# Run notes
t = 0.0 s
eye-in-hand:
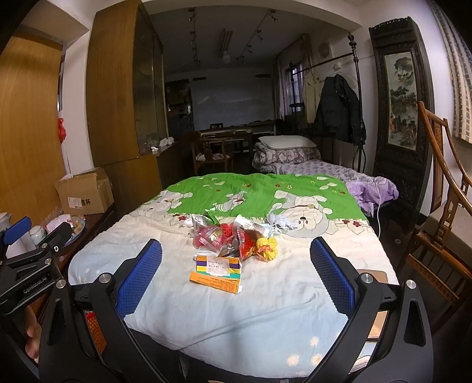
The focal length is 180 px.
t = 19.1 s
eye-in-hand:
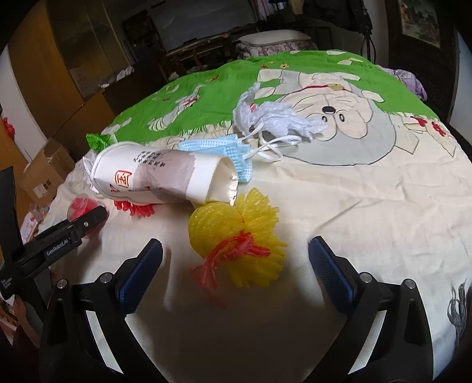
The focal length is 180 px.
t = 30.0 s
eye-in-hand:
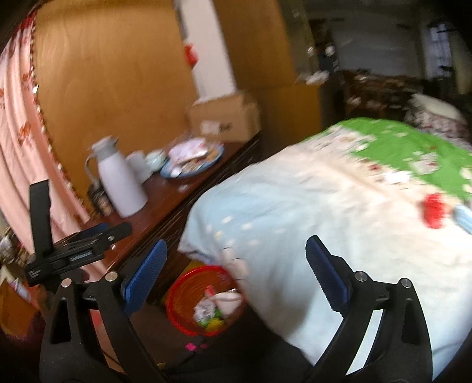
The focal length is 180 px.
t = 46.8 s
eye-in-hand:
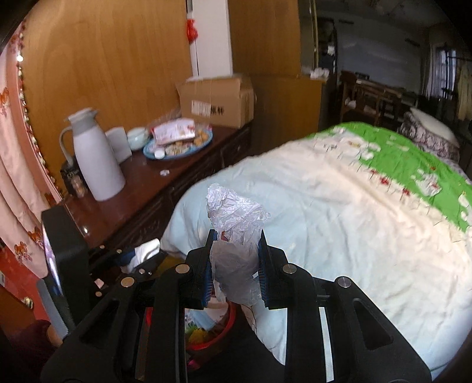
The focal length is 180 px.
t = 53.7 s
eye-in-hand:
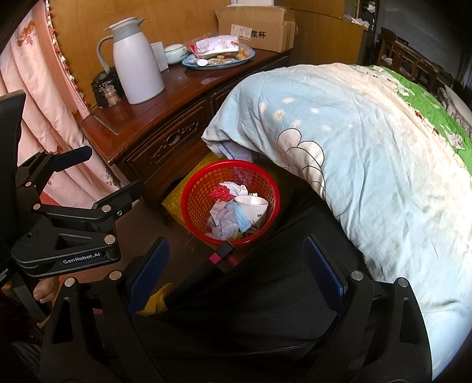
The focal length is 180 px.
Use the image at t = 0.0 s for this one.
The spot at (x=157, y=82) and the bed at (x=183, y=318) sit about 212cm from each other.
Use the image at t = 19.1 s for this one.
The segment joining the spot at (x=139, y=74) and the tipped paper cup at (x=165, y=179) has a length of 168cm.
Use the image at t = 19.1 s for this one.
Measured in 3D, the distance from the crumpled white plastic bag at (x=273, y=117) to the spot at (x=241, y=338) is 18cm.
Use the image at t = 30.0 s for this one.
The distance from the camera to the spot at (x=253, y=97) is 105cm.
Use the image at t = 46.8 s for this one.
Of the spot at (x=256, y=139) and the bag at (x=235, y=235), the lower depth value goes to the bag at (x=235, y=235).
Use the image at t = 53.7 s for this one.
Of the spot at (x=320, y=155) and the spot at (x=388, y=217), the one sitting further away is the spot at (x=320, y=155).
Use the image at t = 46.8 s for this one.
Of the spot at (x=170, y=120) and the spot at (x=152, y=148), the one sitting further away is the spot at (x=170, y=120).
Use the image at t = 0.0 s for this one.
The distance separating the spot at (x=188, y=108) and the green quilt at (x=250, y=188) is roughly 381cm.
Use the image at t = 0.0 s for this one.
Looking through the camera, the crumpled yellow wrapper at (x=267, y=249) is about 39cm away.
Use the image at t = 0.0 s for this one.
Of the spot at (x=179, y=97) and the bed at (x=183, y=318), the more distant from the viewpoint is the spot at (x=179, y=97).
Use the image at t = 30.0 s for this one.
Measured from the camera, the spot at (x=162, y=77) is 92cm away.
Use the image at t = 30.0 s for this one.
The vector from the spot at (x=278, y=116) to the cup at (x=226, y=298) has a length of 100cm.
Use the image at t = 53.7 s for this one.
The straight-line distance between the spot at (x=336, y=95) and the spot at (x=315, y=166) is 18cm.
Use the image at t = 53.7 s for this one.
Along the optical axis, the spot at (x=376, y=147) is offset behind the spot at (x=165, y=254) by 10cm.
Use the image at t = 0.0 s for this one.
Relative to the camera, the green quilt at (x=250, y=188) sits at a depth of 81cm.
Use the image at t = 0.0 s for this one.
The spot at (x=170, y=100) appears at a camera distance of 378cm.
